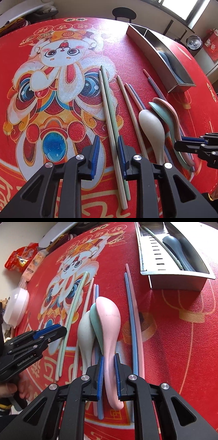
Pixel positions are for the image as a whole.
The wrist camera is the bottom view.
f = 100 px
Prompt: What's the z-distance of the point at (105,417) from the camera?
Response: Close to 11.6 cm.

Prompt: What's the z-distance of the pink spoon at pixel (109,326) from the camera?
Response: Close to 11.6 cm.

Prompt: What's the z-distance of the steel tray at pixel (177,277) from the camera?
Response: Close to 9.0 cm.

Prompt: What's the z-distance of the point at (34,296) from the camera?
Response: Close to 35.1 cm.

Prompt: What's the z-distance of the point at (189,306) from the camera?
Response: Close to 10.3 cm.

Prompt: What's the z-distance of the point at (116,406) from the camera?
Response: Close to 9.8 cm.

